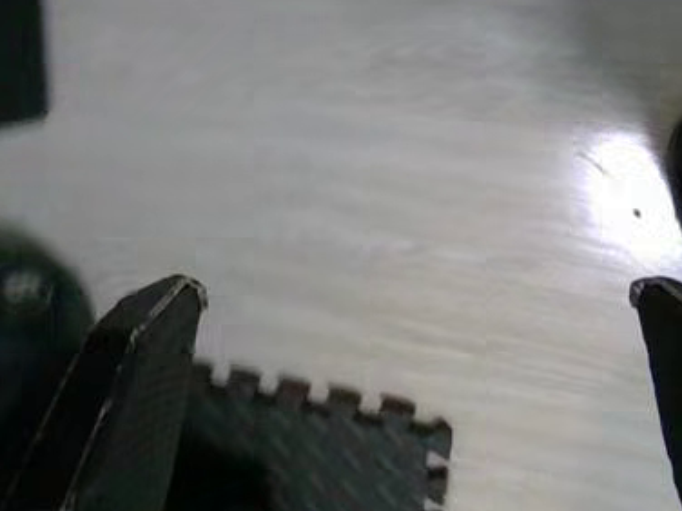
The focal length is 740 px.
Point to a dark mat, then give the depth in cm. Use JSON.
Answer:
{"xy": [325, 508], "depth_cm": 76.7}

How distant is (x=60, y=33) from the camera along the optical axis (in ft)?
2.29

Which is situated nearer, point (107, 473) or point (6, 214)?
point (107, 473)

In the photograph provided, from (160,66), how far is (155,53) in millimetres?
12

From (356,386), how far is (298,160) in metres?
0.22

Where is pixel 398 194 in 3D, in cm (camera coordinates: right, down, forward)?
(4.9, -5.3, 62.8)

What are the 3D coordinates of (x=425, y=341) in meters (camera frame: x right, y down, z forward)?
(0.075, 0.076, 0.660)

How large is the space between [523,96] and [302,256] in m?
0.24

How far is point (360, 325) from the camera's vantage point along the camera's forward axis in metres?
0.68

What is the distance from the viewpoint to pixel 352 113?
61.9 centimetres

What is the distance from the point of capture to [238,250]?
27.56 inches

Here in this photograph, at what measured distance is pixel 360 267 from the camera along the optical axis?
0.66 m

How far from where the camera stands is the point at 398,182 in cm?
62.4

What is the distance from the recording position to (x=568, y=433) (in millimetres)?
640

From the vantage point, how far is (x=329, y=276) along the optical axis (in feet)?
2.21

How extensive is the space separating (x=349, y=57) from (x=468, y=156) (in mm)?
130

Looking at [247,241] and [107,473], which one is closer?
[107,473]
